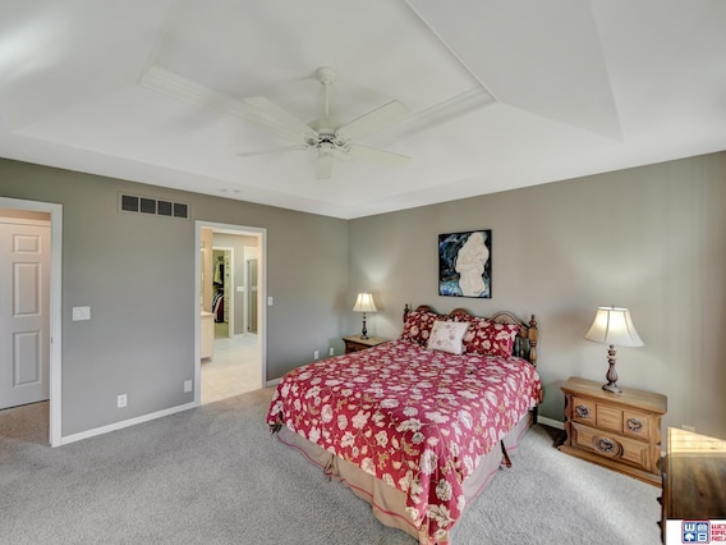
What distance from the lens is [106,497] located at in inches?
85.5

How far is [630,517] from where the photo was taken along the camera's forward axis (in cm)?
210

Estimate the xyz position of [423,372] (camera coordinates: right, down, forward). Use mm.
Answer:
(523, 873, 2900)

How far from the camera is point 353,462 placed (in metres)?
2.10

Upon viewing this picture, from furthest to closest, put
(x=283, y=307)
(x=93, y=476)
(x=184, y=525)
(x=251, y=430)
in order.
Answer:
1. (x=283, y=307)
2. (x=251, y=430)
3. (x=93, y=476)
4. (x=184, y=525)

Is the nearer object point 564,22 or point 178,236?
point 564,22

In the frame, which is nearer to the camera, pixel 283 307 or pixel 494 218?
pixel 494 218

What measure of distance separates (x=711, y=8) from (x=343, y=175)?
2698 mm

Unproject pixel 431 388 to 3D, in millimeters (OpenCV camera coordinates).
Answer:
(508, 867, 2499)

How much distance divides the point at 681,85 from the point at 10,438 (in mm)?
5559

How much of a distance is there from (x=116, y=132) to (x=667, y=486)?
3.56 metres

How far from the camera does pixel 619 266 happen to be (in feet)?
9.99

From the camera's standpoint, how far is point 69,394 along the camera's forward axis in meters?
2.88

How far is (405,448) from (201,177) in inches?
115

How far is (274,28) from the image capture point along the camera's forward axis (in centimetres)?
161

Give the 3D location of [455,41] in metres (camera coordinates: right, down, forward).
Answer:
(0.43, -1.07, 1.55)

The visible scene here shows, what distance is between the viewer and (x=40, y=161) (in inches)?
105

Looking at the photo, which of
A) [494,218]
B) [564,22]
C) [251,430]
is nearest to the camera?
[564,22]

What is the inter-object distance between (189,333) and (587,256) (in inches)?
165

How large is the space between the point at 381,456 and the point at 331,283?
3404mm

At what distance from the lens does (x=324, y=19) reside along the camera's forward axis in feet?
5.09

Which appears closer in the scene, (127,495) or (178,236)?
(127,495)

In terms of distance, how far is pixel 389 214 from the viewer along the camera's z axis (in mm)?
4868
